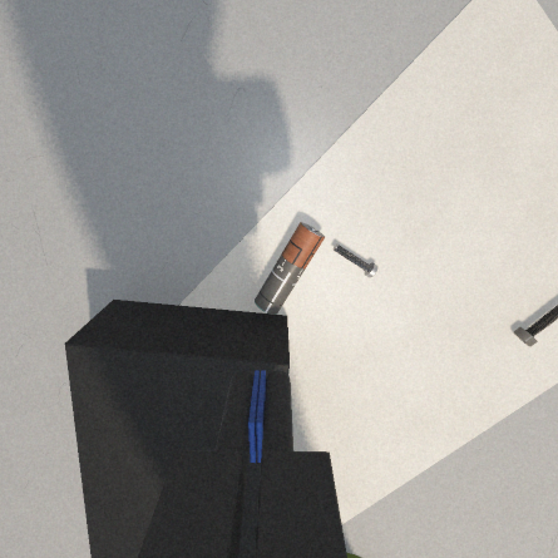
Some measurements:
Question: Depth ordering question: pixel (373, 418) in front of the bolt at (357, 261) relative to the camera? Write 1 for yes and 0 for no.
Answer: 0

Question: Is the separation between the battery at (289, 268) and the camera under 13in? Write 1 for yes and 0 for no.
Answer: 1

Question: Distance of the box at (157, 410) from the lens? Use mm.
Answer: Roughly 223mm.

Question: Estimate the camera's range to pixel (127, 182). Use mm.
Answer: Close to 231mm.

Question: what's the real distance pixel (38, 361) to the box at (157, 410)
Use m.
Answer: Around 0.147m.

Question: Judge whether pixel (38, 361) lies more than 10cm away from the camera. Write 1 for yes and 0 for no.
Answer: 1

